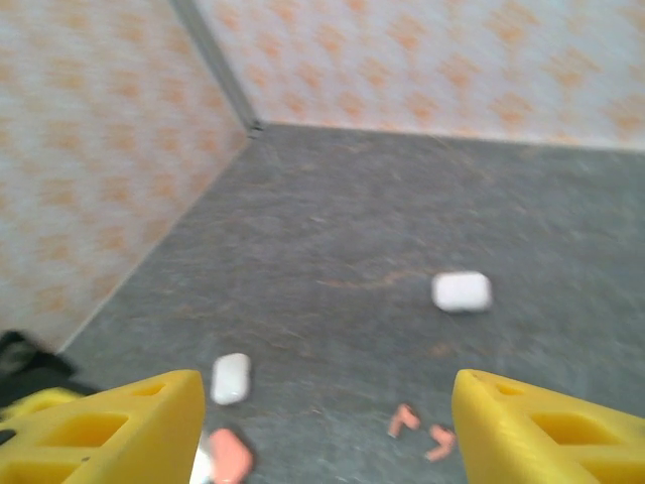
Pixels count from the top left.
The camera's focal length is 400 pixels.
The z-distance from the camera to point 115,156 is 28 in.
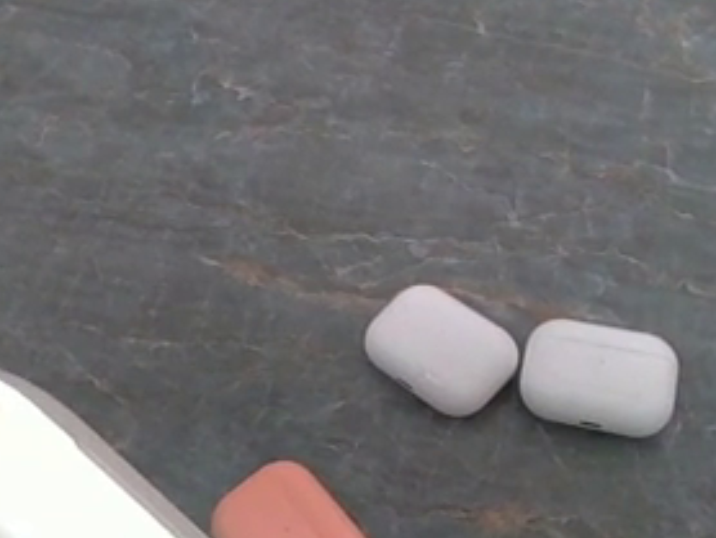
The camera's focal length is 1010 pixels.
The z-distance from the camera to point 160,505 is 4 in.
